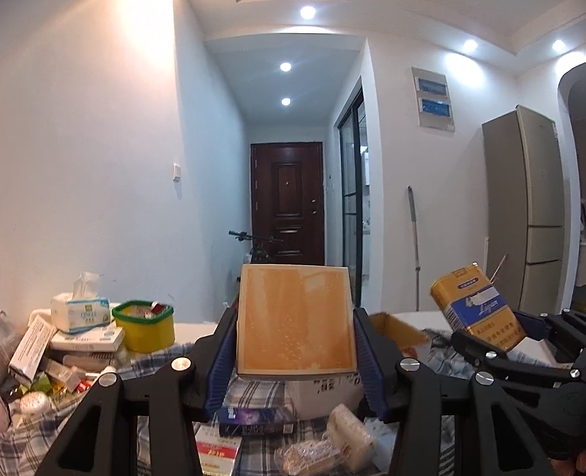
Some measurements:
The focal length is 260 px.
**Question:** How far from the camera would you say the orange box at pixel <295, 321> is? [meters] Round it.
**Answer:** about 0.11 meters

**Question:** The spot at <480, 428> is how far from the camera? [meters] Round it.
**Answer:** about 0.04 meters

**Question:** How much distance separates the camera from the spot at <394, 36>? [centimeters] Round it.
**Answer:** about 154 centimeters

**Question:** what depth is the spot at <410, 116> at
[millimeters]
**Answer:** about 1604 millimeters

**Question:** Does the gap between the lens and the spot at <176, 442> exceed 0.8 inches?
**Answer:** yes

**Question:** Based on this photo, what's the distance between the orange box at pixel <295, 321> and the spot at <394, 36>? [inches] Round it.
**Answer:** about 93 inches

